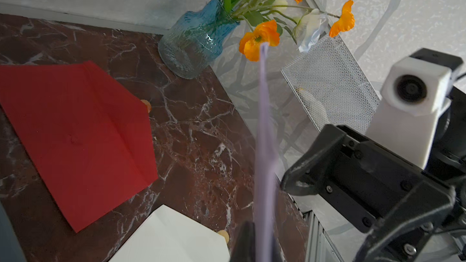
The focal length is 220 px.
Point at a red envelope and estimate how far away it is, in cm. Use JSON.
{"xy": [78, 120], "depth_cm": 31.7}
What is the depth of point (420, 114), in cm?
16.0
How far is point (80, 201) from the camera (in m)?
0.272
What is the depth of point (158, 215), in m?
0.340
